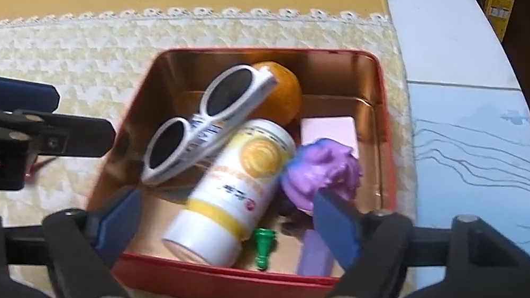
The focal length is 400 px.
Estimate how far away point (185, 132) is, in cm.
28.2
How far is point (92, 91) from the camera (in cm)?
40.8
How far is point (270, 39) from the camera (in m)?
0.423
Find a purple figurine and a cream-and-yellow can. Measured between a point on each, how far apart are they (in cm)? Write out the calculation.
Purple figurine: at (321, 165), depth ≈ 23.6 cm
Cream-and-yellow can: at (230, 200), depth ≈ 23.1 cm
Gap across the image ≈ 5.9 cm
Depth gap = 23.6 - 23.1 = 0.5 cm
Straight-line distance = √(gap across the image² + depth gap²) = √(5.9² + 0.5²) = 5.9 cm
